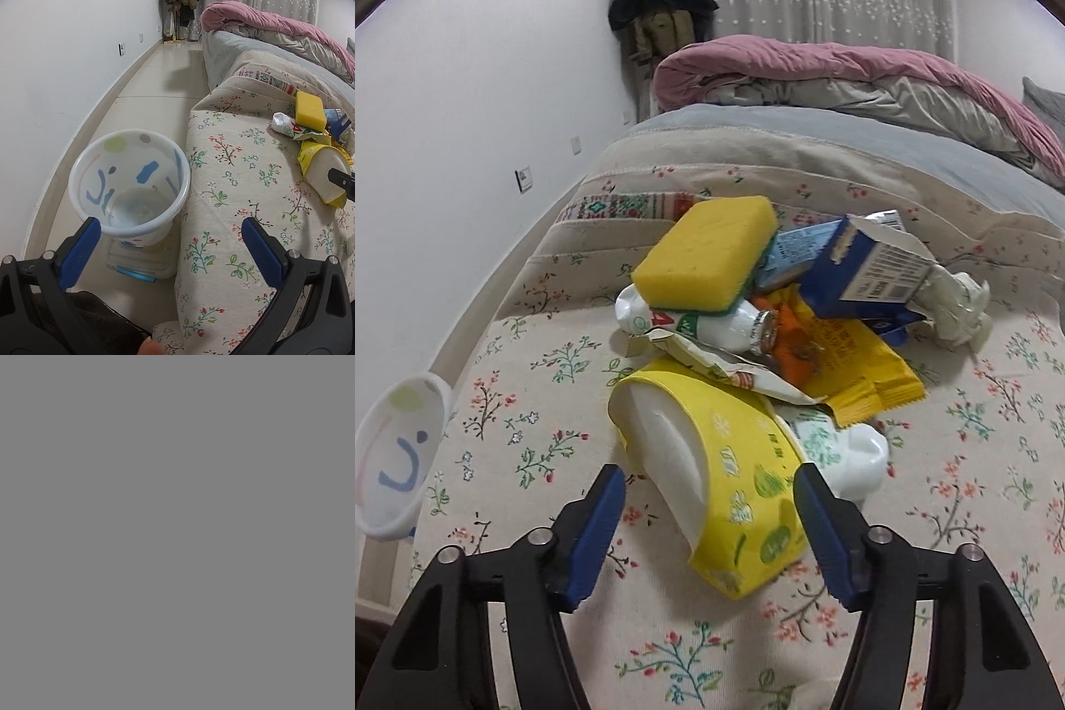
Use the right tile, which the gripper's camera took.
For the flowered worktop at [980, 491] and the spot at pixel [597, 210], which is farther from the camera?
the spot at pixel [597, 210]

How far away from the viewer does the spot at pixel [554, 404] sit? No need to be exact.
roughly 21 cm

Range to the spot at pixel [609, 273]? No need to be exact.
roughly 26 cm

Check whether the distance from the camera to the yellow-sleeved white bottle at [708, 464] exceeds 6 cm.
yes

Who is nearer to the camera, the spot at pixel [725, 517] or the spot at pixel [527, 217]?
the spot at pixel [725, 517]

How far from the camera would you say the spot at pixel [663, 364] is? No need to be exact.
roughly 15 cm

